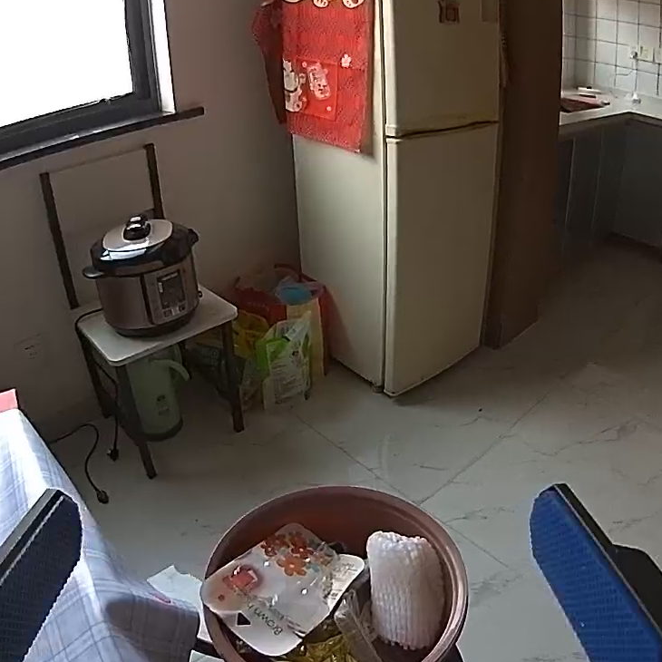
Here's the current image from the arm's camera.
**Question:** Which vertical line of a 3x3 composition grid lies closer to the pressure cooker: right or left?
A: left
B: right
**Answer:** A

**Question:** Which border of the frame, left or right, lies furthest from the pressure cooker?
A: left
B: right
**Answer:** B

